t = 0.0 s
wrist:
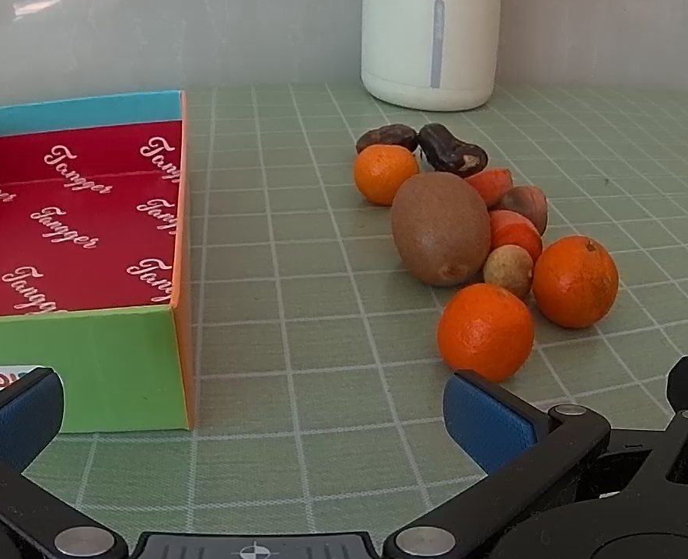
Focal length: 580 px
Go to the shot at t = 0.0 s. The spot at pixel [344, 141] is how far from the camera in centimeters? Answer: 43.4 cm.
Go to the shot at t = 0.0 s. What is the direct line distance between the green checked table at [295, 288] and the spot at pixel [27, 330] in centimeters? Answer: 14.0 cm.
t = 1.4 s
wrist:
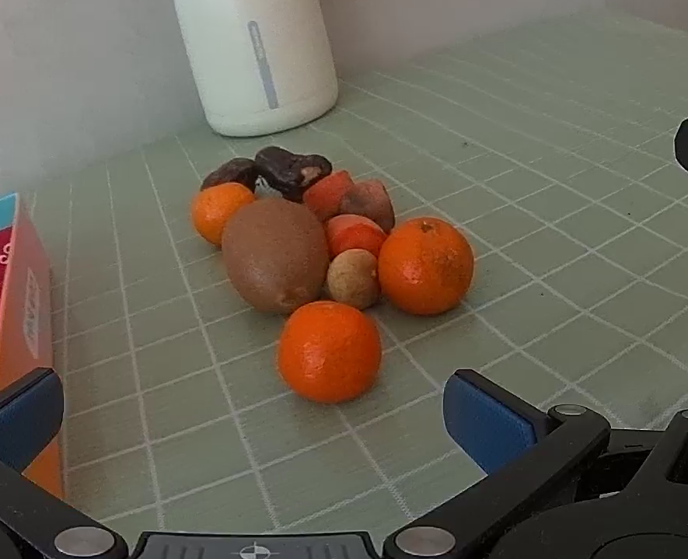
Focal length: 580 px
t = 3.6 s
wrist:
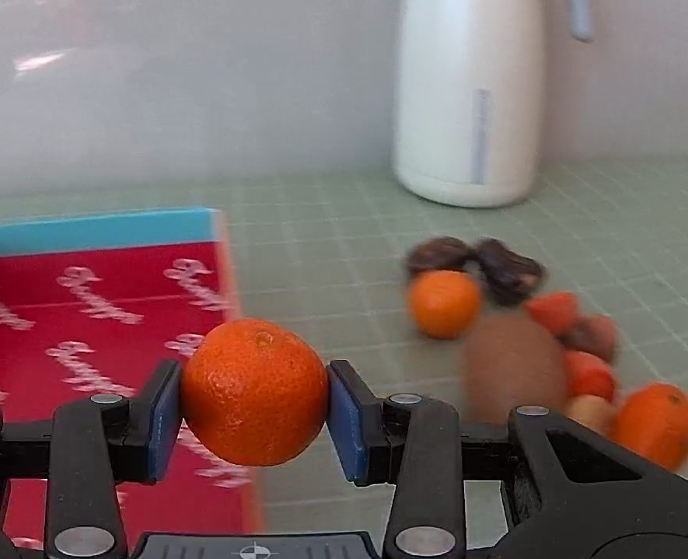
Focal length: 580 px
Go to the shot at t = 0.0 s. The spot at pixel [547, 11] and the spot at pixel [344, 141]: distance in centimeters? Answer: 33.3 cm.
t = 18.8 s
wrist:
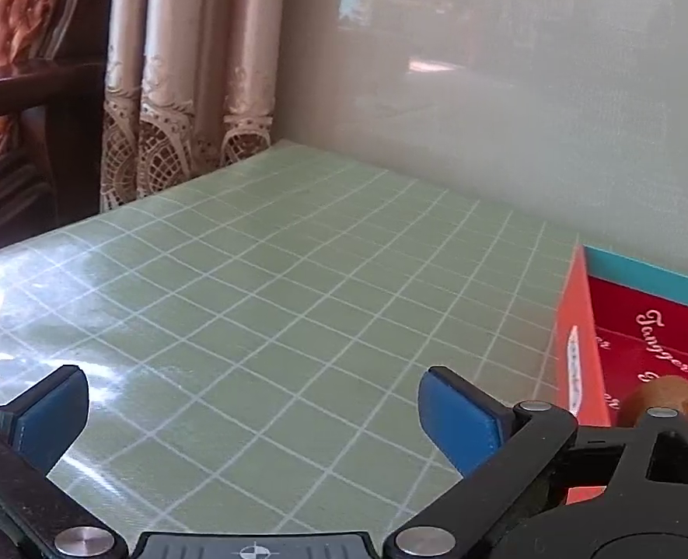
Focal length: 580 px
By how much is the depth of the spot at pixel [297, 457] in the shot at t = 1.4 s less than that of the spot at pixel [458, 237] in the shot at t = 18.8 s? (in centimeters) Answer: 30.3 cm.
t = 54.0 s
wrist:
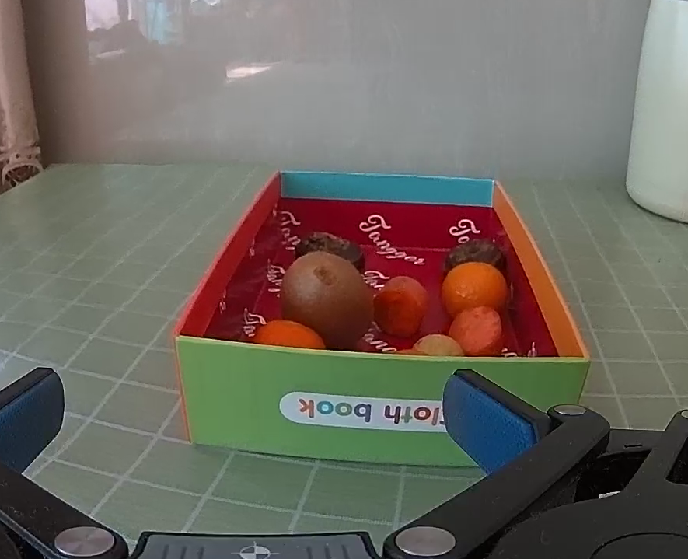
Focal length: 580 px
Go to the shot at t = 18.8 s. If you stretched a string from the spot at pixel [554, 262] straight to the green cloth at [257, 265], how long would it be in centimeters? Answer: 26.0 cm.
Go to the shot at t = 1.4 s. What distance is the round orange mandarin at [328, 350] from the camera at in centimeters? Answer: 20.5 cm.
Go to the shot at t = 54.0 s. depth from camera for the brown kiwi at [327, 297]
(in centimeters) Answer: 27.4 cm.
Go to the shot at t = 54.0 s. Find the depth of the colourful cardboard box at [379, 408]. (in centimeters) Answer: 22.1 cm.
